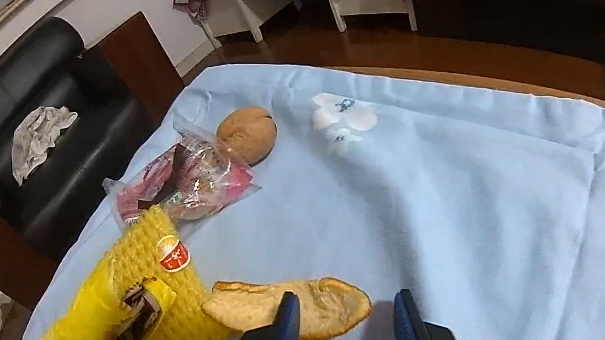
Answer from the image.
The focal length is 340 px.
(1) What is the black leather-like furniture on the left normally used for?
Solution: Sitting on.
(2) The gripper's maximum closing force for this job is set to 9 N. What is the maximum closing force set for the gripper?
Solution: The maximum closing force is set to 9 N.
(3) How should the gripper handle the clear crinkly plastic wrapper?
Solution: Pinch it gently so that the thin plastic doesn't tear or slip.
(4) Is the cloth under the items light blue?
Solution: Yes, the cloth is light blue.
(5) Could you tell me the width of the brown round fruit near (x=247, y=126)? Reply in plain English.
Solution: About 3.4 cm across.
